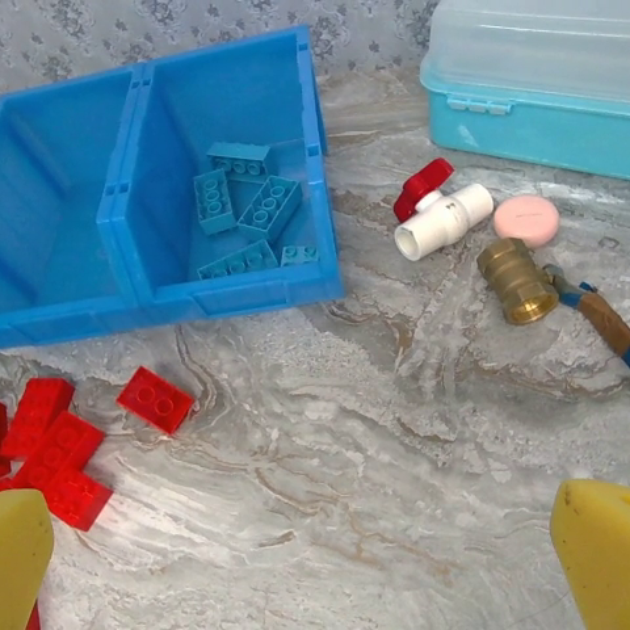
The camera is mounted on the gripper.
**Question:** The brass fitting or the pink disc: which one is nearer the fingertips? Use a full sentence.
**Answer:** Checking the brass fitting against the pink disc, the one nearer my gripper is the brass fitting.

